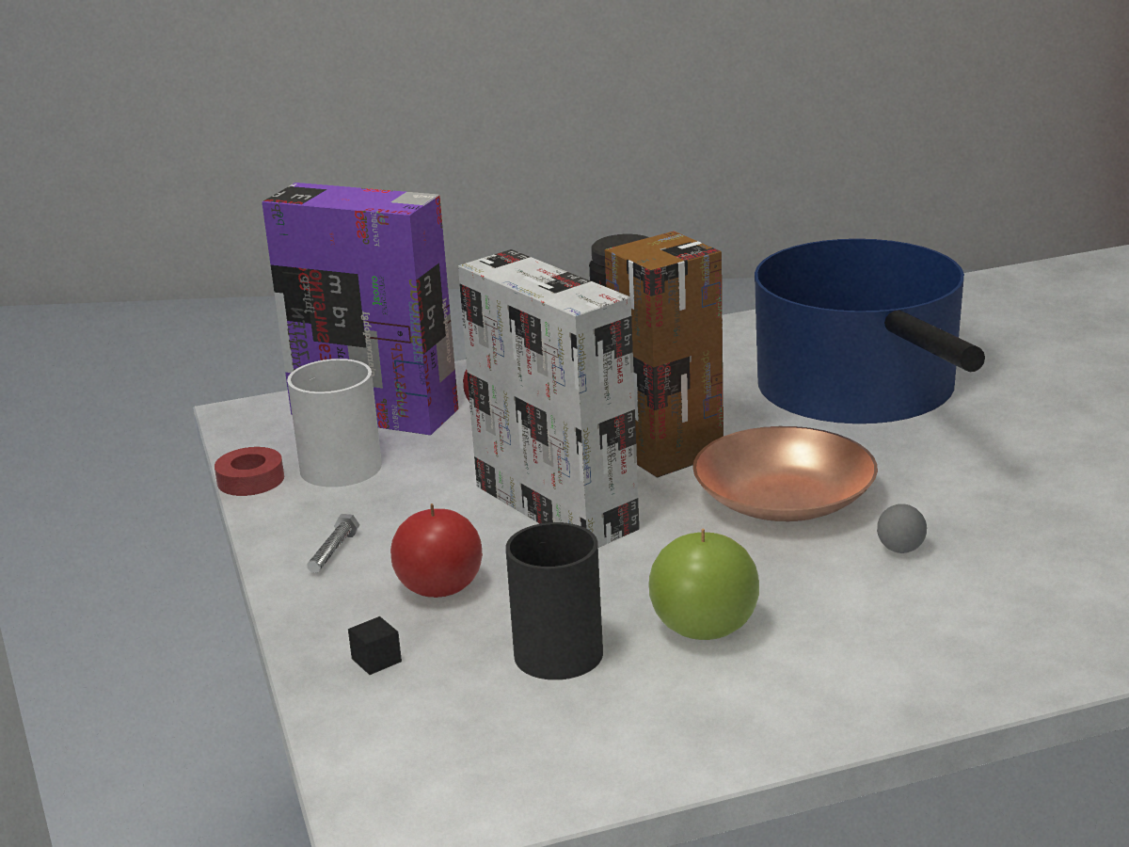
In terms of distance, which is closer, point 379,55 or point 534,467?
point 534,467

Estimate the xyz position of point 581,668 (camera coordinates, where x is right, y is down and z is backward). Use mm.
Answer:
(13, 179, -1200)

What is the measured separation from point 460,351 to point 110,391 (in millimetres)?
764

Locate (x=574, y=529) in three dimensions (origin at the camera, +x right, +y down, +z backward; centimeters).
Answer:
(0.7, 7.8, -121.1)

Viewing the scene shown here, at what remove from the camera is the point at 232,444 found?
62.29 inches

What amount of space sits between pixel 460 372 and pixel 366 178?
89.54 inches

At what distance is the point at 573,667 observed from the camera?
3.925 feet

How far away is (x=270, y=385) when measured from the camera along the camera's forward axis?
11.619ft

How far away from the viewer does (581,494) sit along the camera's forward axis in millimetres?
1341

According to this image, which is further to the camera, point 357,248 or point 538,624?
point 357,248

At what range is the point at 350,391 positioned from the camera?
1458 mm

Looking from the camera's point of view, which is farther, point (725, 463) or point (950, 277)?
point (950, 277)

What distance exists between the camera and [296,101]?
3816 mm

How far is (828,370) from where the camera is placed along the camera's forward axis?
153.6 centimetres

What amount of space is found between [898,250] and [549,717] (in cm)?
72.4

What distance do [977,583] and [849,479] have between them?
0.579ft

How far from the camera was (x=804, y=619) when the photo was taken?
4.114 ft

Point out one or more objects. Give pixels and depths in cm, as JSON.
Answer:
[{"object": "bolt", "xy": [334, 540], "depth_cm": 137.5}]
